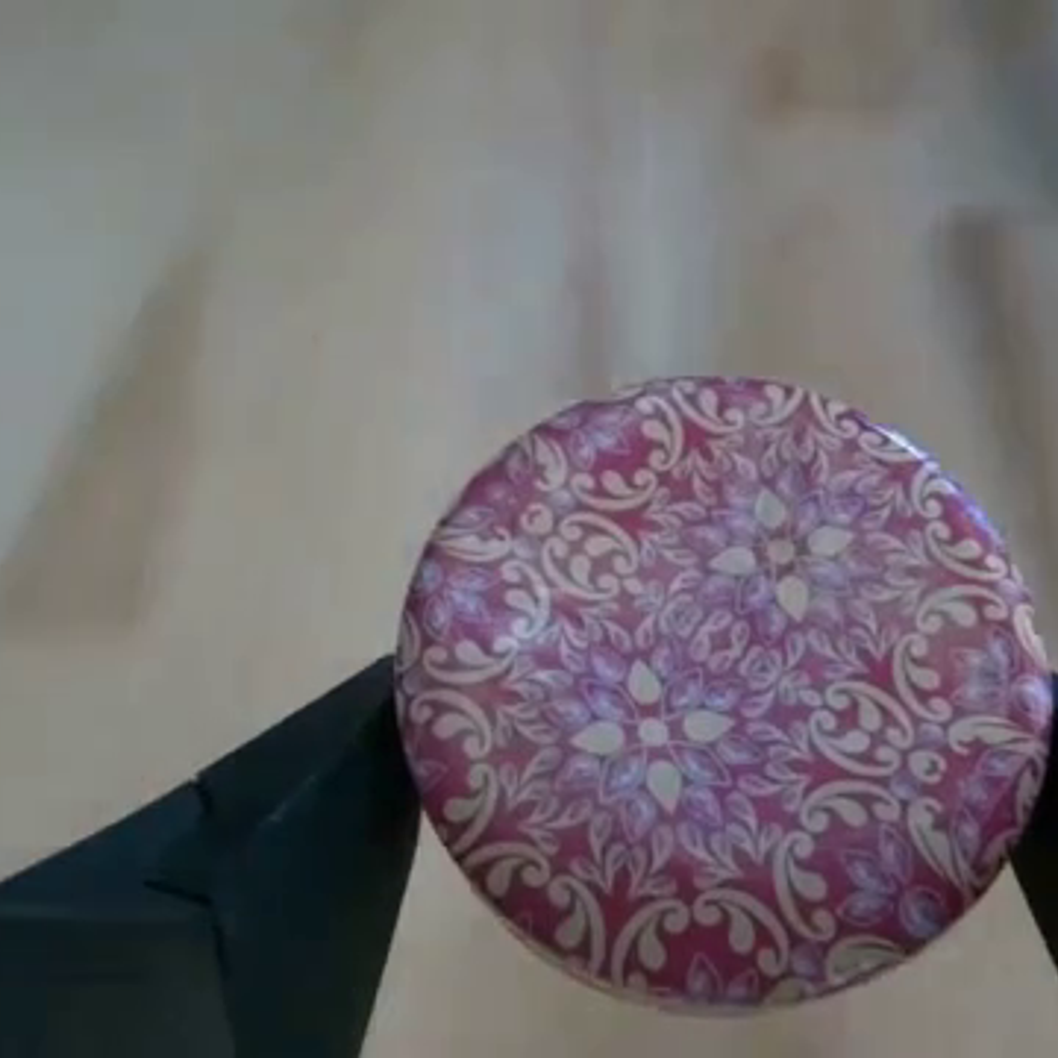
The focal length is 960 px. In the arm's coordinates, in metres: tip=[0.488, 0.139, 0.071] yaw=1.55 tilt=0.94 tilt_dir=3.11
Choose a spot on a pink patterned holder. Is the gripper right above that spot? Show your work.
Pink patterned holder: at (724, 692)
Going straight down, the gripper lands at: (725, 696)
Gap right in the picture: about -0.004 m
Gap up in the picture: about -0.010 m
Picture right, in the arm's axes = (cos(yaw), sin(yaw)) = (cos(1.55), sin(1.55)) = (0.021, 1.000)
Picture up, in the arm's axes = (-sin(yaw), cos(yaw)) = (-1.000, 0.021)
Move = gap right * picture right + gap up * picture up = -0.004 * (0.021, 1.000) + (-0.010) * (-1.000, 0.021) = (0.010, -0.004) m
Goal = tip + move = (0.488, 0.139) + (0.010, -0.004) = (0.498, 0.135) m
Distance to move = sqrt(0.010^2 + (-0.004)^2) = 0.011 m
Lined up (within 0.02 m)? 0.011 < 0.02, so yes
